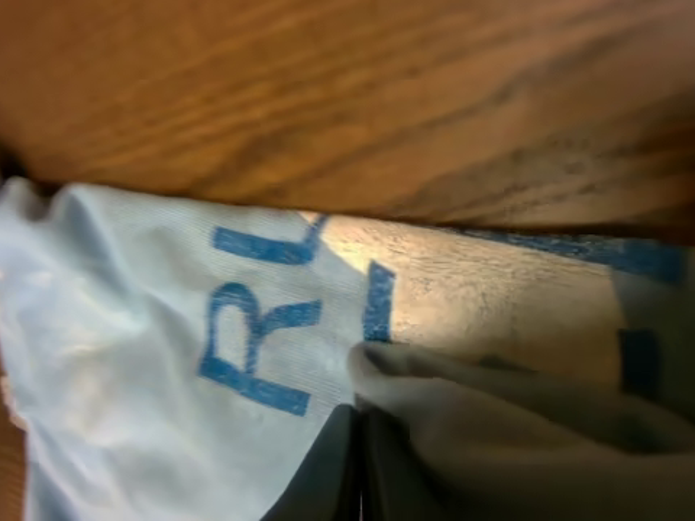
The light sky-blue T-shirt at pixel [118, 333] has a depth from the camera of 158 mm.
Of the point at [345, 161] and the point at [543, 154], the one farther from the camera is the point at [345, 161].
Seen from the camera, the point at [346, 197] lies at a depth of 112 mm.
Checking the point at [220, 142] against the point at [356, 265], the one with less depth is the point at [356, 265].
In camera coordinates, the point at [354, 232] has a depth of 103 mm.
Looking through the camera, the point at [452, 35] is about 92 mm away.
